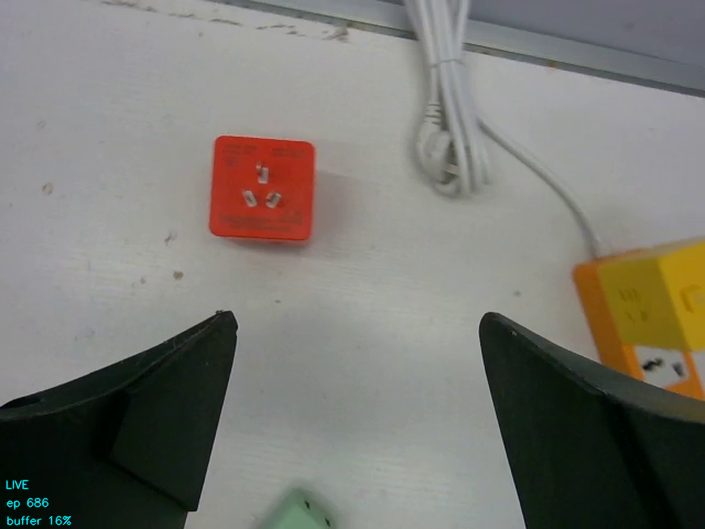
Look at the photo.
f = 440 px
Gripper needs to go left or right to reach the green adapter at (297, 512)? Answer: Should be left.
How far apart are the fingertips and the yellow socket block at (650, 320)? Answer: That's about 218 millimetres.
